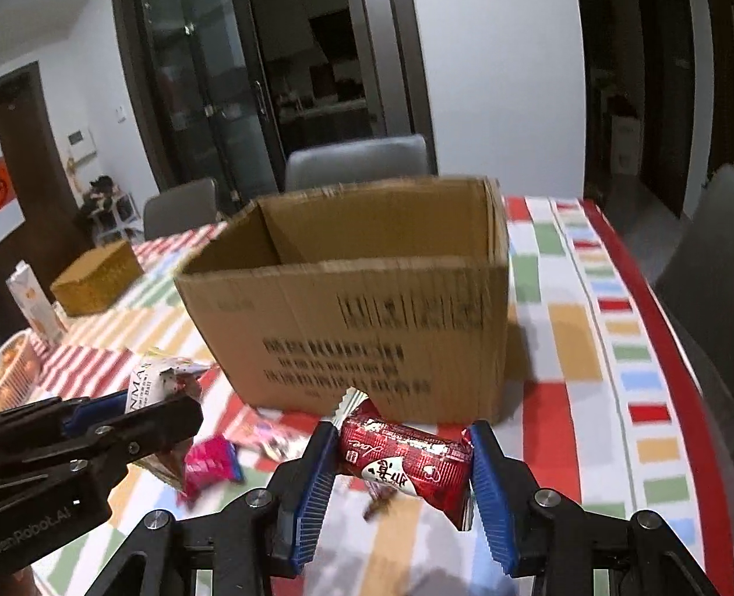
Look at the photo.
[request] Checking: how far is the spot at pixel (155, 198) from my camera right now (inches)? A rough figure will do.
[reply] Estimated at 38 inches.
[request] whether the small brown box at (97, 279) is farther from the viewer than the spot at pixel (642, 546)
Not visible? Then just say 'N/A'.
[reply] yes
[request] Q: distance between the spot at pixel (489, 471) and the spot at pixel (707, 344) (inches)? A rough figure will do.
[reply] It comes to 28 inches.
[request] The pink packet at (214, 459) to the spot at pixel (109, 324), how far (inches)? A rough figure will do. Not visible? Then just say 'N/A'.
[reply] That's roughly 20 inches.
